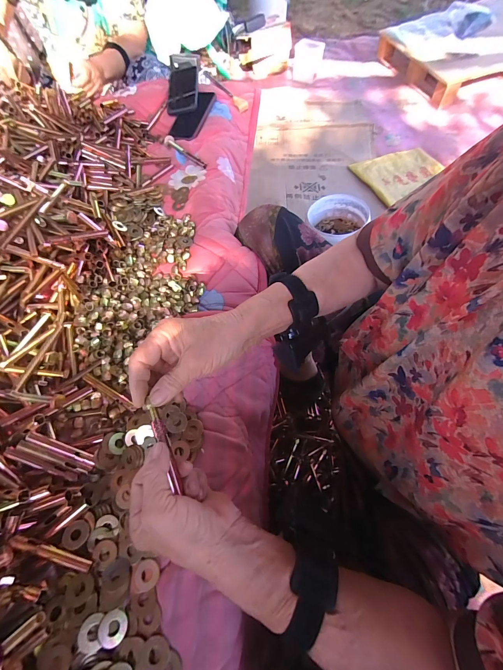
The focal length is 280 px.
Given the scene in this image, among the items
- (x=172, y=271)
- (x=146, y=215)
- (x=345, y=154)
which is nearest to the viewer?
(x=172, y=271)

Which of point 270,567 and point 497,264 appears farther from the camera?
point 270,567

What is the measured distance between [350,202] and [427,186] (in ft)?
2.844

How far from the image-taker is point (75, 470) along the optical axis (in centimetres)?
32.2

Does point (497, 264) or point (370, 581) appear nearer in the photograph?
point (497, 264)

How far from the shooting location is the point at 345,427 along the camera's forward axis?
1.314 feet

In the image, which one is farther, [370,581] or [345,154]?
[345,154]

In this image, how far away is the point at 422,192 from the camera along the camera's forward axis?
0.272 meters

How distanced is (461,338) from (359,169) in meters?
1.516

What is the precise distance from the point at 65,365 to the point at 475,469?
1.555ft

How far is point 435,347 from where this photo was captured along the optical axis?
0.245 metres

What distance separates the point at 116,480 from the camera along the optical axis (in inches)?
12.86

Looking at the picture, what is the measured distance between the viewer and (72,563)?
0.906ft

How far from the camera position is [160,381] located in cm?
27.1

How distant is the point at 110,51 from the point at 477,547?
133.2cm

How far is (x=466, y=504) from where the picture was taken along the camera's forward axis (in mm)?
221

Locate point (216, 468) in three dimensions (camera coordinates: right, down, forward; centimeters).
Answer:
(-4.0, 15.2, 32.5)

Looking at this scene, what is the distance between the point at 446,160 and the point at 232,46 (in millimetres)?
1741

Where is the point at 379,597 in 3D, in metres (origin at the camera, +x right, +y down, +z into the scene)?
(0.103, 0.212, 0.230)

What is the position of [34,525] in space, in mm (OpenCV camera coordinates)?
(-230, 202, 302)

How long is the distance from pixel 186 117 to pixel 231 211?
0.346m

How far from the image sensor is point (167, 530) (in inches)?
8.33

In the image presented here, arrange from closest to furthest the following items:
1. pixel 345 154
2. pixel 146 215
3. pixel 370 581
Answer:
pixel 370 581 < pixel 146 215 < pixel 345 154
